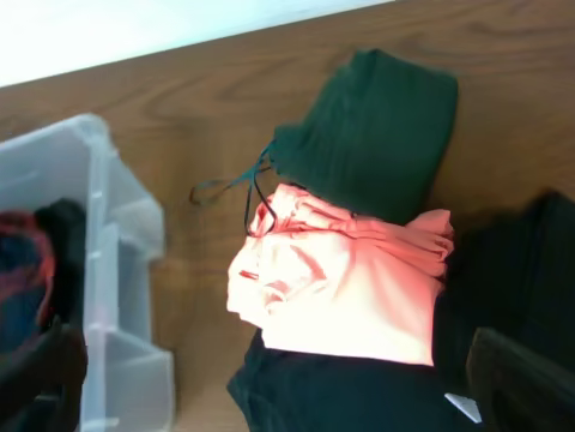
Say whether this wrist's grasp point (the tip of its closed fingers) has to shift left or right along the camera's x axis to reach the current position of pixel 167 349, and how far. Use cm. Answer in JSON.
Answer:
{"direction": "left", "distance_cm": 11.3}

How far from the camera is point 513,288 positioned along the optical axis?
0.959ft

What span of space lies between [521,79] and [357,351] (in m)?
0.321

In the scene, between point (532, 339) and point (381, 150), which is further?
point (381, 150)

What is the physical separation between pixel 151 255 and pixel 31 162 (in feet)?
0.465

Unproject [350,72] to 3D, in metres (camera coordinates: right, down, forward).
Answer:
(0.060, -0.137, 0.371)

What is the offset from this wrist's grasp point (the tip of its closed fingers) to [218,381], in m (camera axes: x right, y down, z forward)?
(-0.059, 0.114, 0.253)

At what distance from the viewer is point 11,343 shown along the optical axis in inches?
12.28

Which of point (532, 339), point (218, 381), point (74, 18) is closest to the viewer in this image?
point (532, 339)

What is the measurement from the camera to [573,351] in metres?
0.273

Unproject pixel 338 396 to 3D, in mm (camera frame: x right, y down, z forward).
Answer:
(38, 134, 290)

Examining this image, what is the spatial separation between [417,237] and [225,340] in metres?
0.196

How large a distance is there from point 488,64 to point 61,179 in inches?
17.47

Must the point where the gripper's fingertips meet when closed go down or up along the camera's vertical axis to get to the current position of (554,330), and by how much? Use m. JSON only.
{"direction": "down", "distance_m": 0.047}

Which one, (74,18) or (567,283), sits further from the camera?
(74,18)

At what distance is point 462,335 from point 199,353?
0.227 meters

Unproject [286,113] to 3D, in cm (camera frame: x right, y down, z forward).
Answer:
(-0.1, -11.9, 45.2)

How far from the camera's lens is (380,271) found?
1.047 ft

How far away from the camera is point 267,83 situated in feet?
1.569

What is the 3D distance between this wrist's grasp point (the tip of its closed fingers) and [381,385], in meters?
0.225

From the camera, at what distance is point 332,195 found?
0.352 metres

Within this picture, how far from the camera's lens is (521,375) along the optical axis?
0.252ft

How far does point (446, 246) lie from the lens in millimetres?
322

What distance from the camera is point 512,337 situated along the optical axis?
0.278m

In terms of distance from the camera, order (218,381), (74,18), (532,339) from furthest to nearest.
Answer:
(74,18), (218,381), (532,339)

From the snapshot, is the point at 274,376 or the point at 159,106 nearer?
the point at 274,376

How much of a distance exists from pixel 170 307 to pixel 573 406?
1.205 ft
